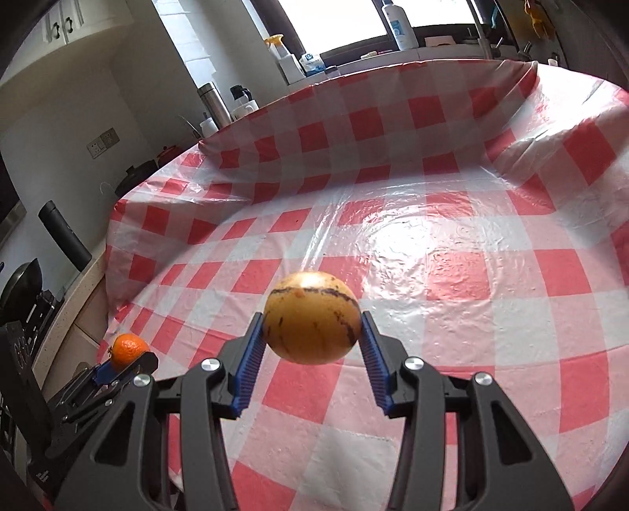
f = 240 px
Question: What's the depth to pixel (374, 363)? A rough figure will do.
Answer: 8 centimetres

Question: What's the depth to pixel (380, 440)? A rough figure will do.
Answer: 12 centimetres

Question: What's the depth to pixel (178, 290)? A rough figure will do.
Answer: 36 centimetres

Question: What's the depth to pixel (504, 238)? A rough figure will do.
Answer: 19 centimetres

